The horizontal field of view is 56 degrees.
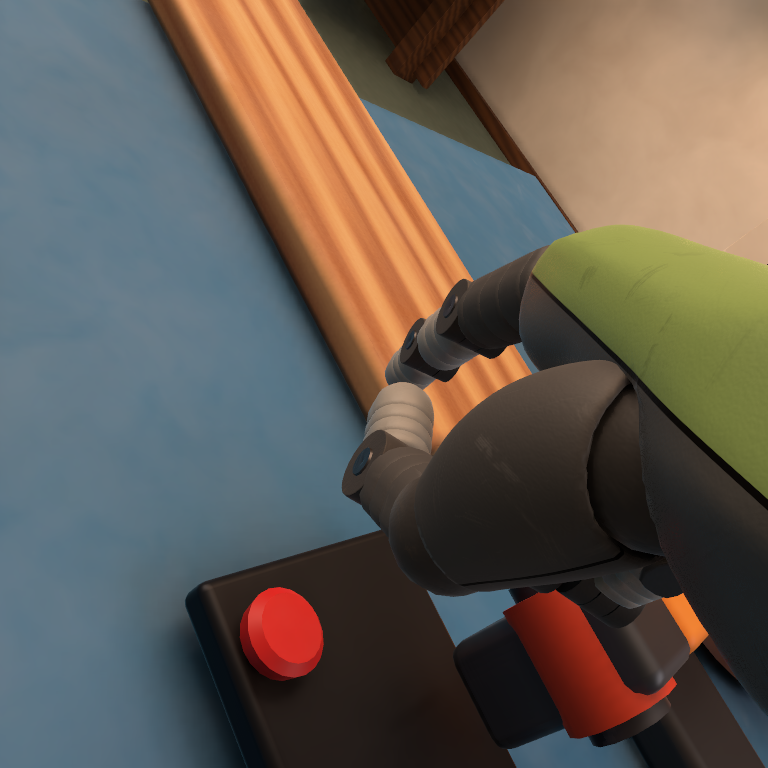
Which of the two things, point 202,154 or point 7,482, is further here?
point 202,154

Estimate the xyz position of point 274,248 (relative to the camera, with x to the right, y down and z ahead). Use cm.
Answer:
(-6.2, -7.6, 40.2)

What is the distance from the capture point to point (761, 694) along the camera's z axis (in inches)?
2.65

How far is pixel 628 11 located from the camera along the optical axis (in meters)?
3.59

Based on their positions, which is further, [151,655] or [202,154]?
[202,154]

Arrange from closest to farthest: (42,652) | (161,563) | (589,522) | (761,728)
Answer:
(589,522) → (42,652) → (161,563) → (761,728)

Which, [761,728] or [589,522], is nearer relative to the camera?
[589,522]

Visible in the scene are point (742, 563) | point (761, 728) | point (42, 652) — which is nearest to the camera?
point (742, 563)

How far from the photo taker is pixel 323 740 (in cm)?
21.5

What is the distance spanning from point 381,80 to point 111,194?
323.0 centimetres

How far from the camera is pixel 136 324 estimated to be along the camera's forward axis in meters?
0.30

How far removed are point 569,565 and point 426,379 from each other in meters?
0.12

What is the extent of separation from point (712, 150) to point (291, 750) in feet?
12.21

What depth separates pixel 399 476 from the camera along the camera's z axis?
13.8 centimetres

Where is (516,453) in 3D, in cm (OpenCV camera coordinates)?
(1.7, 0.9, 9.4)

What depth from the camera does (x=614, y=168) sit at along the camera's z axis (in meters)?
3.65

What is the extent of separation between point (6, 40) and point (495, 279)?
318 millimetres

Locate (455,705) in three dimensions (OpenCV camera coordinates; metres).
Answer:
(0.026, 0.117, 0.259)

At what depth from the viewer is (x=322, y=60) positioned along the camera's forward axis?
0.55 meters

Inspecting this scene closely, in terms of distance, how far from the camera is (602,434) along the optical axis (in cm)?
8.8

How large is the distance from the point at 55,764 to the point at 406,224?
36.7cm

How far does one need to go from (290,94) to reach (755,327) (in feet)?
1.48

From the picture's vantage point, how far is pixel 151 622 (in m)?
0.23
